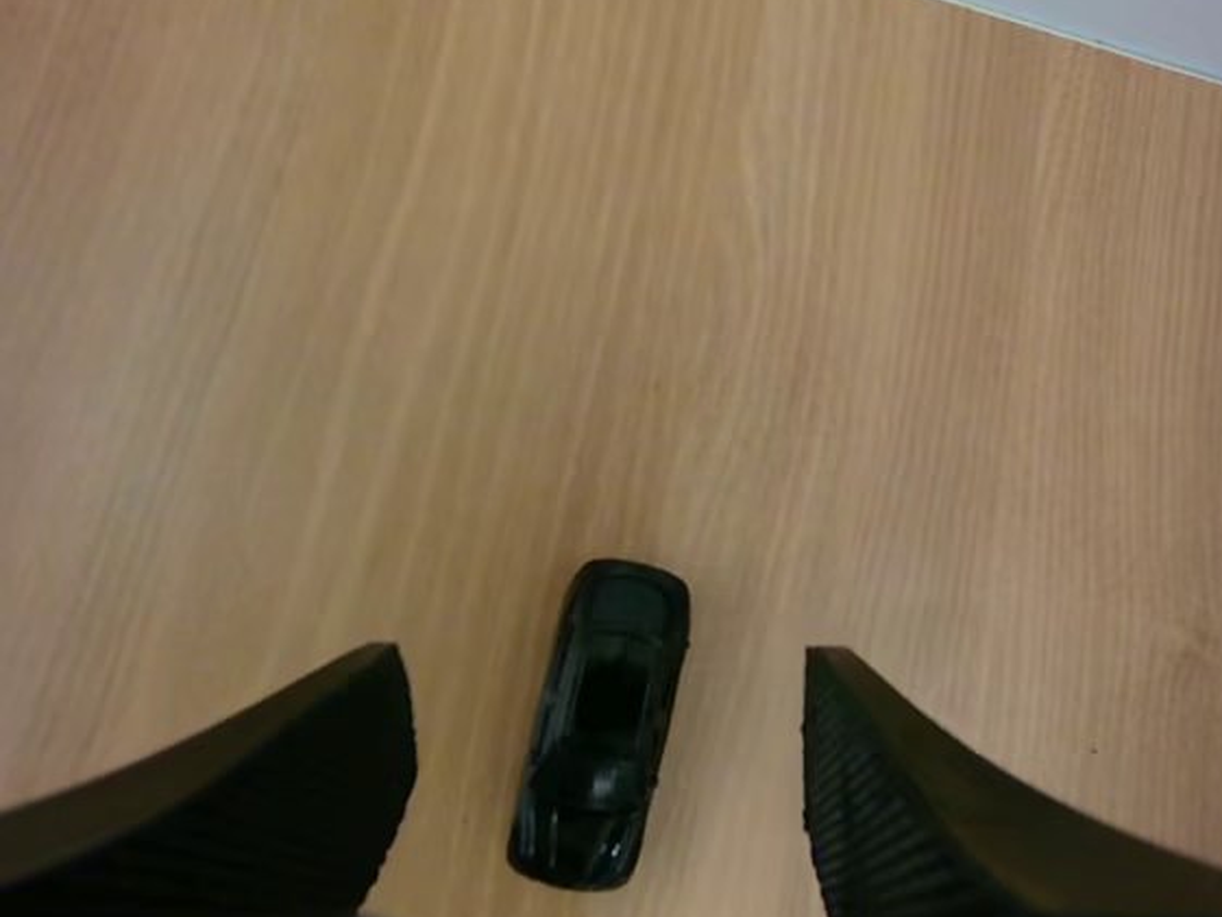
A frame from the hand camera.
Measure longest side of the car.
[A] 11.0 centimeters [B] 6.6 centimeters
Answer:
B
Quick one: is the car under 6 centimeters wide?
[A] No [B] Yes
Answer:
B
